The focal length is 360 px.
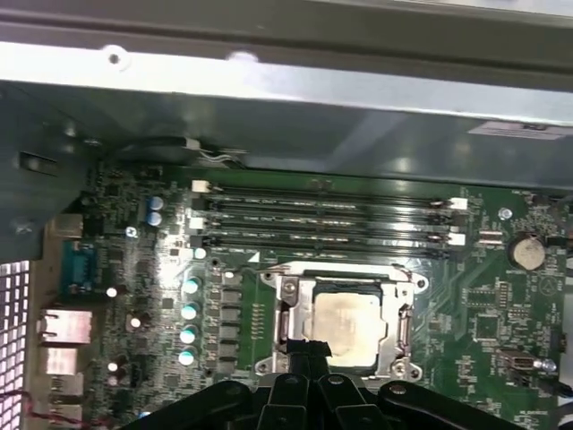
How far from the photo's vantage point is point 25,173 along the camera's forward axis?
0.125m

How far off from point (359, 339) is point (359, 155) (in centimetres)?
11.3

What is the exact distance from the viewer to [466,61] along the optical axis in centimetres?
6.7

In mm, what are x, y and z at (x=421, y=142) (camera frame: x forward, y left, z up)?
(135, -52, 30)

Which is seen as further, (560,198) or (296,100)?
(560,198)

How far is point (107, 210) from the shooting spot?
0.695 feet

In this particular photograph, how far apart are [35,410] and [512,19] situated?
0.249 m

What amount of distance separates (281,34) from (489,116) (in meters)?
0.043

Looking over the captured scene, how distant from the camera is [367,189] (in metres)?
0.219

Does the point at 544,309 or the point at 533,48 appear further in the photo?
the point at 544,309

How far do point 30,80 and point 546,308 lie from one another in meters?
0.284

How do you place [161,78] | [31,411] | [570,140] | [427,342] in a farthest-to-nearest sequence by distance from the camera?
[427,342] → [31,411] → [570,140] → [161,78]

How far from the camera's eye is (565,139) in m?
0.119

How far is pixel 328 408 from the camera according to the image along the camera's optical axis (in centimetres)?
10.0

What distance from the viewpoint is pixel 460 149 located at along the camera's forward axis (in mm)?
141

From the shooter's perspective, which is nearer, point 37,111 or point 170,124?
point 37,111

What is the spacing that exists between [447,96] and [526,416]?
0.828 feet

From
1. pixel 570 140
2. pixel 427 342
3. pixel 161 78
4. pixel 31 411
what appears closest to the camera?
pixel 161 78

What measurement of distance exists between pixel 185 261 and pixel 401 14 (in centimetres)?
18.1

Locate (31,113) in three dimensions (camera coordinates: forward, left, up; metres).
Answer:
(0.119, 0.086, 0.036)

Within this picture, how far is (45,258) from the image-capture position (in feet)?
0.598

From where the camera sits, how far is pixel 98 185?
0.691 feet

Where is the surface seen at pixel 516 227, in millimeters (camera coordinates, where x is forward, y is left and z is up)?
(226, -149, -5)
